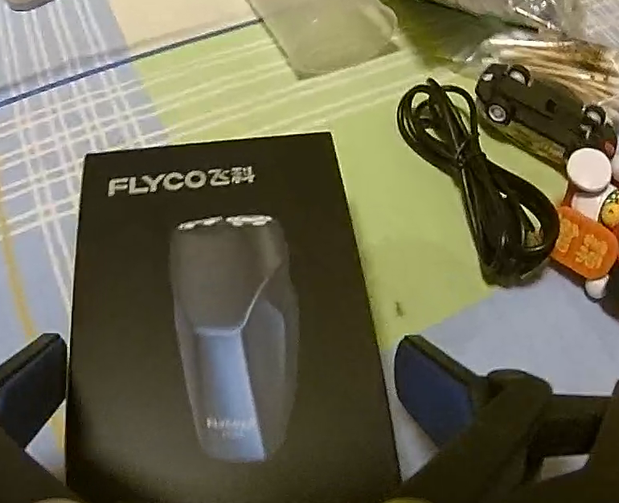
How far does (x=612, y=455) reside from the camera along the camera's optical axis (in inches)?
2.80

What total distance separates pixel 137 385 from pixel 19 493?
7.1 centimetres

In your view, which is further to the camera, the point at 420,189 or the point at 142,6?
the point at 142,6

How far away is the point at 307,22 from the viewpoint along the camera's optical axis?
283mm

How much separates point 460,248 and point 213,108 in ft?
0.39

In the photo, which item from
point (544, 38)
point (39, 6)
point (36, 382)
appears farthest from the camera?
point (39, 6)

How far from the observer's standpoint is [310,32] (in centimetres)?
27.9

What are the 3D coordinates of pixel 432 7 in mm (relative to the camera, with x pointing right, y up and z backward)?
(69, 129, -298)

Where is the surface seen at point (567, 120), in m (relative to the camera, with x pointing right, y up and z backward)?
(0.111, 0.053, -0.235)

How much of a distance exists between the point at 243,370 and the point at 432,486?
2.85 inches

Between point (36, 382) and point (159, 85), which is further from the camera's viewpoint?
point (159, 85)

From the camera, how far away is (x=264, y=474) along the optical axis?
0.12 m

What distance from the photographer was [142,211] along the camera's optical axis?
0.506ft

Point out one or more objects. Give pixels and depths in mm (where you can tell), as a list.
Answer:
- black shaver box (227, 292): 144 mm
- black cable (484, 188)

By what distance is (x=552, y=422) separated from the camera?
0.297 ft

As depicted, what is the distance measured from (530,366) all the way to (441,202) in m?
0.07

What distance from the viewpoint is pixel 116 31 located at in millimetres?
272

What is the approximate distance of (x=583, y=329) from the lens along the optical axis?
8.09 inches
